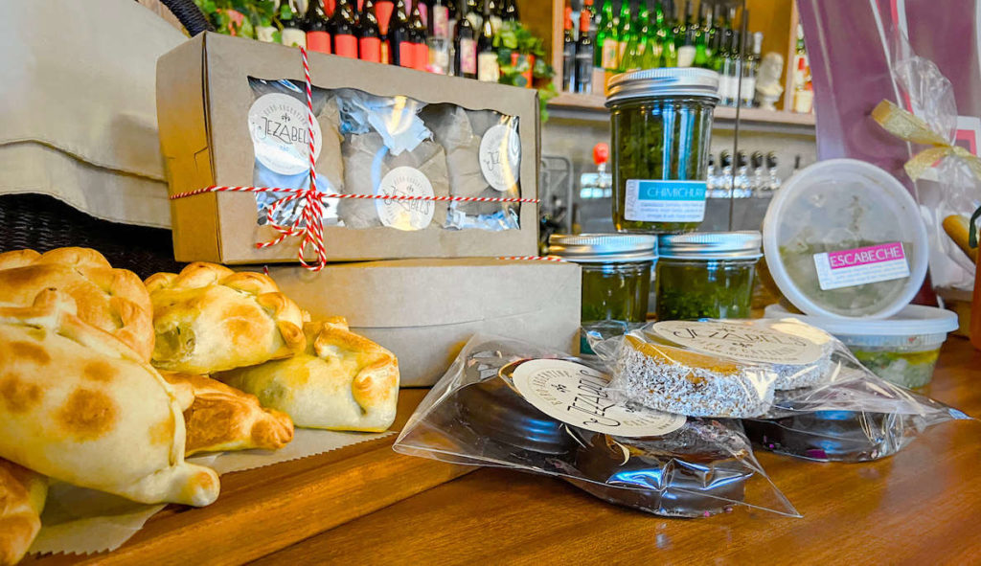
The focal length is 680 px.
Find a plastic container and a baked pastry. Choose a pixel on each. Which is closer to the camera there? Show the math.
Plastic container: at (889, 340), depth ~ 42.7 cm
Baked pastry: at (666, 470), depth ~ 27.4 cm
Comparison: 27.4 < 42.7
Closer to the camera: baked pastry
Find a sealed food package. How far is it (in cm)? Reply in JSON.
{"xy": [582, 433], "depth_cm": 29.1}
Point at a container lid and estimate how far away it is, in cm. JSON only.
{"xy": [879, 326], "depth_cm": 42.6}
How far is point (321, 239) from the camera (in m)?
0.388
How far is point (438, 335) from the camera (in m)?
0.412
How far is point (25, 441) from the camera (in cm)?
21.5
